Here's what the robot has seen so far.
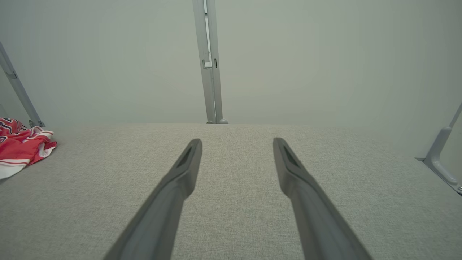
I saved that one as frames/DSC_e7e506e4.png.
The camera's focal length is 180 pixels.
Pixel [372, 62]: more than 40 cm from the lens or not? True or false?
true
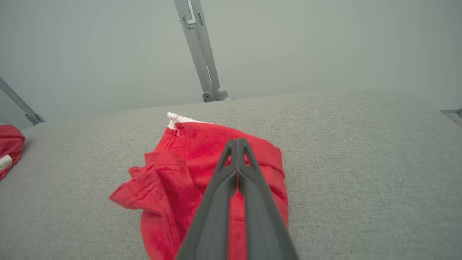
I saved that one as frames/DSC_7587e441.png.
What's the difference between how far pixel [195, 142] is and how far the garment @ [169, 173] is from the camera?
Pixel [195, 142] is 4.5 cm farther back.
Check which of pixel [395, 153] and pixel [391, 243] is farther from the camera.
Probably pixel [395, 153].
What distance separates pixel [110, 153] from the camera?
It's about 31.6 cm away.
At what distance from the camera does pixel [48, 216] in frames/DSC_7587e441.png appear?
Approximately 24.0 cm.
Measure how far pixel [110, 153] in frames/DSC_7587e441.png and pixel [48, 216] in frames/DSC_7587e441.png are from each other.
Estimated: 11.9 cm.
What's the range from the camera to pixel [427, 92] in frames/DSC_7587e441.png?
Somewhere near 61.2 cm.
